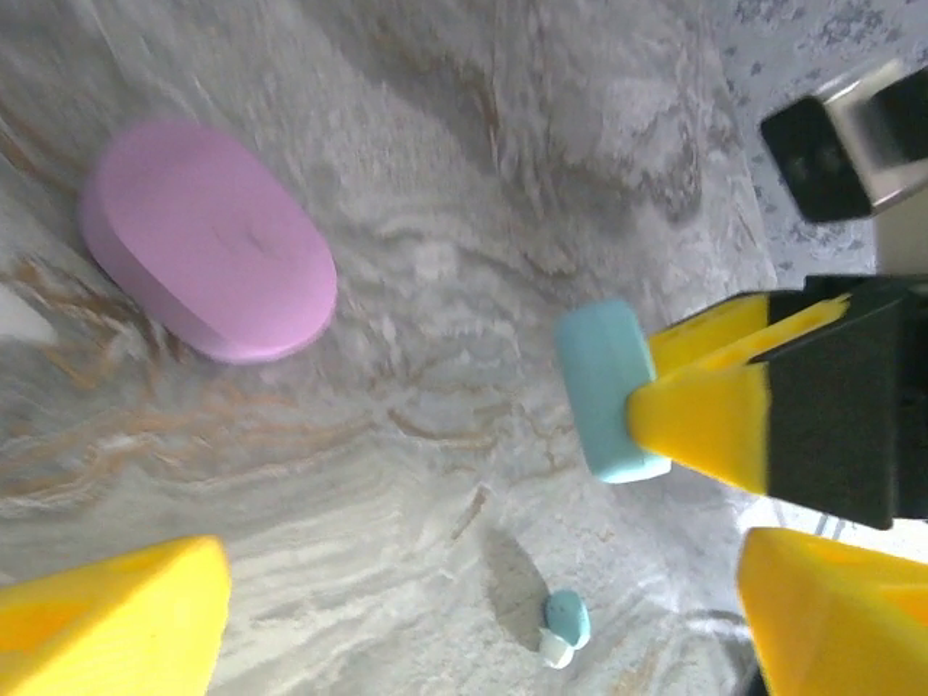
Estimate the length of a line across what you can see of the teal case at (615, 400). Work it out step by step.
True size ≈ 5.6 cm
Edges: (589, 303), (637, 479)
Size in the image = √((637 - 589)² + (479 - 303)²) = 182 px
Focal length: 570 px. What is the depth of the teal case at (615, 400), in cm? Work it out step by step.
Depth = focal length × true size / size in the image = 570 × 5.6 / 182 = 17.5 cm
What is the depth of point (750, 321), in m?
0.196
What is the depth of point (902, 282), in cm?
15.1
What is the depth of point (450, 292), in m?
0.214
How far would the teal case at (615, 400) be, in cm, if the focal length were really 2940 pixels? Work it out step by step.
Depth = focal length × true size / size in the image = 2940 × 5.6 / 182 = 90.5 cm
